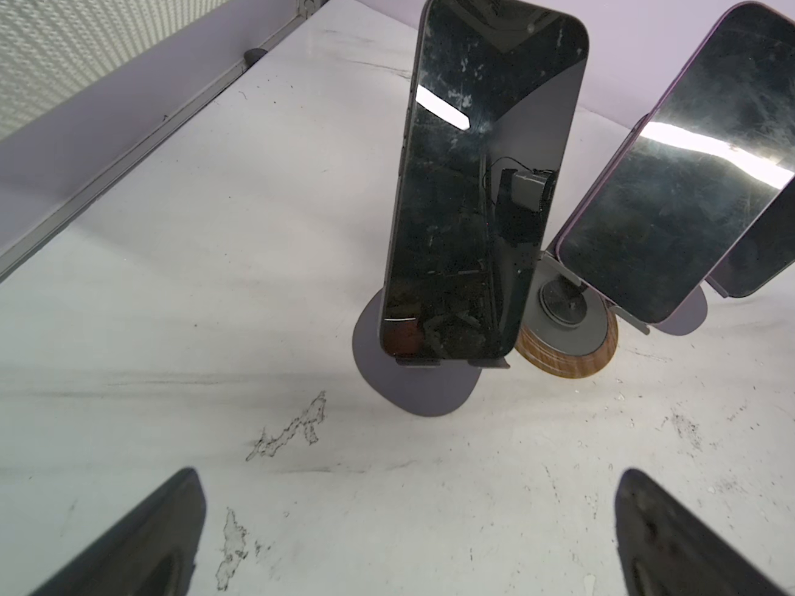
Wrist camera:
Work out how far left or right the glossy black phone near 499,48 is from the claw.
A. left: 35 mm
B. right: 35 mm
B. right: 35 mm
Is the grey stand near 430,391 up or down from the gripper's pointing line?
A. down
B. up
A. down
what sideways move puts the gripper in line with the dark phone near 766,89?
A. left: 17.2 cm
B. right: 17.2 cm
B. right: 17.2 cm
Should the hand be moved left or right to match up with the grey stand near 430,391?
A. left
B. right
B. right
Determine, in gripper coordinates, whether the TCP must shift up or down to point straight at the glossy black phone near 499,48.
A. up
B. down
A. up
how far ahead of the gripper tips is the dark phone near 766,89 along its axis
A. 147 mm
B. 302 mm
A. 147 mm
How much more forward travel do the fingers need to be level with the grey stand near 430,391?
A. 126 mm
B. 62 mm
A. 126 mm
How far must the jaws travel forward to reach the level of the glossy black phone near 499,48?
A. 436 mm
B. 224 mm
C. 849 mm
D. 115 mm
D. 115 mm
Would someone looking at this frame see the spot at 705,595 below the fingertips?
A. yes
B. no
A. yes
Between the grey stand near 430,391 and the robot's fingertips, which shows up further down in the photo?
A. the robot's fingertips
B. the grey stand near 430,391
A. the robot's fingertips
